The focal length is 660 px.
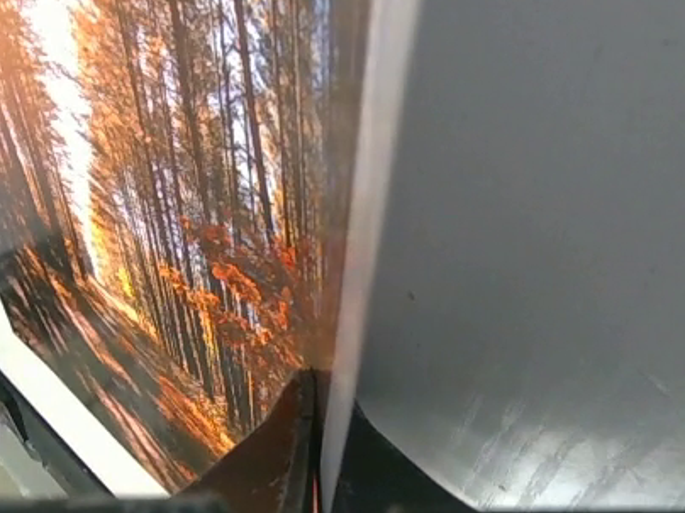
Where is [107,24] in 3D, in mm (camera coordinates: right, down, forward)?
(-55, -54, 153)

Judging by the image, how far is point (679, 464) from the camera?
0.10 metres

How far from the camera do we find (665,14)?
7.4 centimetres

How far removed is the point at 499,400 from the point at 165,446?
209mm

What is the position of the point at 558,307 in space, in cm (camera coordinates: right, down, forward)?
(3.4, 0.8, 10.4)

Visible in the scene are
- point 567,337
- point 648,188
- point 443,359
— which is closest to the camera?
point 648,188

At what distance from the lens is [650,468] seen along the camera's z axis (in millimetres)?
107

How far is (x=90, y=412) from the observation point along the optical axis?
1.173ft

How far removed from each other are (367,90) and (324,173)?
22 mm

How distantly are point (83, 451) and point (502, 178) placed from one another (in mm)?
409

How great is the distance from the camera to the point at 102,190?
19.8 centimetres

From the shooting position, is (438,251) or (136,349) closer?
(438,251)

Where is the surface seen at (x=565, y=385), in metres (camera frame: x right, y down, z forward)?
(0.038, 0.022, 0.110)

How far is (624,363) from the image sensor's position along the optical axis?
100mm

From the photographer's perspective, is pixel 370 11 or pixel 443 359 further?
pixel 443 359

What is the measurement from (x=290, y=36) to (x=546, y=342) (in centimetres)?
6.9

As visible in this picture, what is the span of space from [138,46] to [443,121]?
82 millimetres

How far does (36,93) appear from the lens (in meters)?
0.20

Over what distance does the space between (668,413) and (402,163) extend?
0.191ft

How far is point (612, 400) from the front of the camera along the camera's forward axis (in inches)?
4.14

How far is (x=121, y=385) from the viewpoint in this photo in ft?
0.95

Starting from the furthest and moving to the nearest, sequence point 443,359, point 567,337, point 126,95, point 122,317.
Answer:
point 122,317
point 126,95
point 443,359
point 567,337
